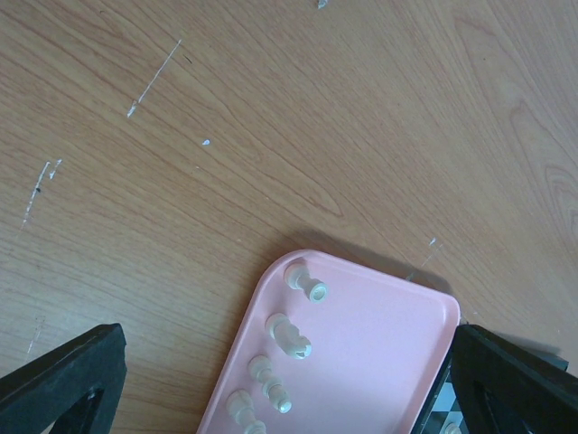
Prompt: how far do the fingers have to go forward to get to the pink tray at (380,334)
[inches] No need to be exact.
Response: ~6 inches.

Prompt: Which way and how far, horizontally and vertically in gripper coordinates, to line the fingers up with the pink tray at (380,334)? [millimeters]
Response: 79 millimeters right; 142 millimeters down.

